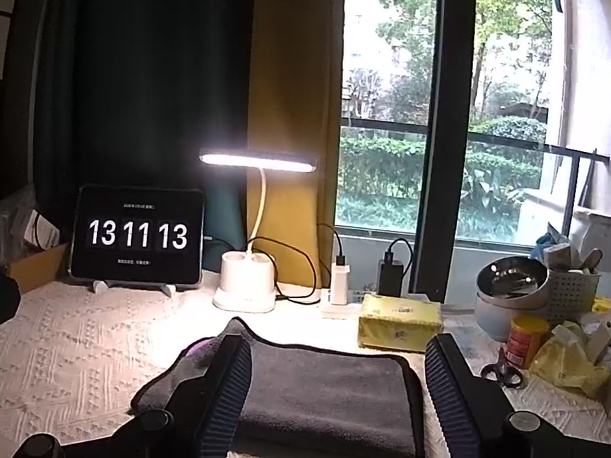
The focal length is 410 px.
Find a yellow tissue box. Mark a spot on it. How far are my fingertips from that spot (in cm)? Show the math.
Where the fingertips would meet: pixel (341, 346), depth ~ 12.9 cm
Yellow tissue box: pixel (389, 322), depth ~ 56.3 cm
Forward = object depth - fingertip depth = 56.3 - 12.9 = 43.4 cm
Right of the fingertips ~ 7.0 cm
Down from the fingertips ~ 8.9 cm
Distance = sqrt(forward**2 + right**2 + down**2) = sqrt(43.4**2 + 7.0**2 + 8.9**2) = 44.9 cm
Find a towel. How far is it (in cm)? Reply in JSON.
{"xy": [345, 403], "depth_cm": 42.2}
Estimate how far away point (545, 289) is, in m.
0.562
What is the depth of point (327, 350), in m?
0.534
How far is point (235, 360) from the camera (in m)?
0.106
